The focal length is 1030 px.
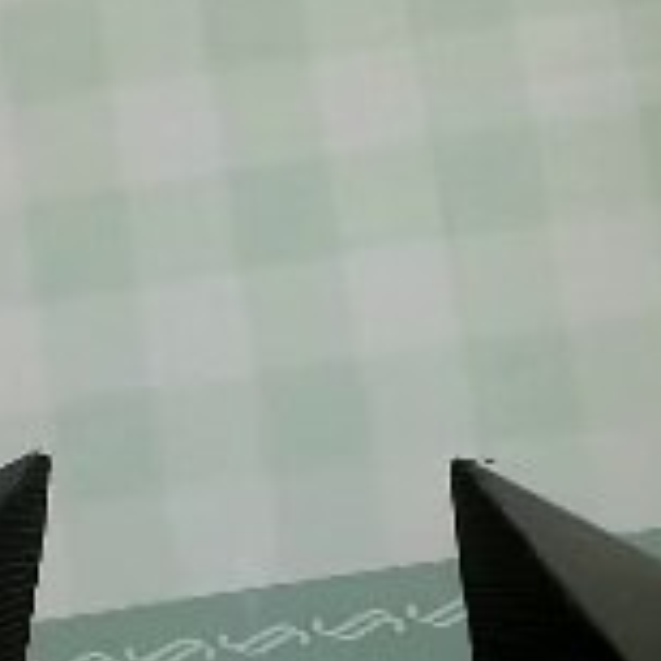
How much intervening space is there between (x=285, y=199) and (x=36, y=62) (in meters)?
0.111

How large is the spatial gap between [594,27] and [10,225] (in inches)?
9.21

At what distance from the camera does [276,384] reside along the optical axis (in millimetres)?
385

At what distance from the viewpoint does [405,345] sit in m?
0.387

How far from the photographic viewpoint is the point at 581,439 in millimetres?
386

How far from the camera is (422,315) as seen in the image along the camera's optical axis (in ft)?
1.273

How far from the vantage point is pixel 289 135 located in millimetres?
392

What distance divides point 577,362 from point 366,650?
13.1 cm

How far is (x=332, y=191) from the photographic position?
391mm

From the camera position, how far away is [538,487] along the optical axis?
1.260 ft

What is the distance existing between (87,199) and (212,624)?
0.166 metres

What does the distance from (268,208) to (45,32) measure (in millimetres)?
111

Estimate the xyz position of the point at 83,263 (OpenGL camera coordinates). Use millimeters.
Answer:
(-94, 25, -387)

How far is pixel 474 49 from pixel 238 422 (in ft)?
0.549

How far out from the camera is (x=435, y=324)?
1.273 feet

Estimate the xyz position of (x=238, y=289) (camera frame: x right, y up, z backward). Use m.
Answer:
(-0.035, 0.015, -0.387)

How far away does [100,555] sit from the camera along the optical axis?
1.240ft

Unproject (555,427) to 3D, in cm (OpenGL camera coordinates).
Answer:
(8.3, -3.6, -38.6)
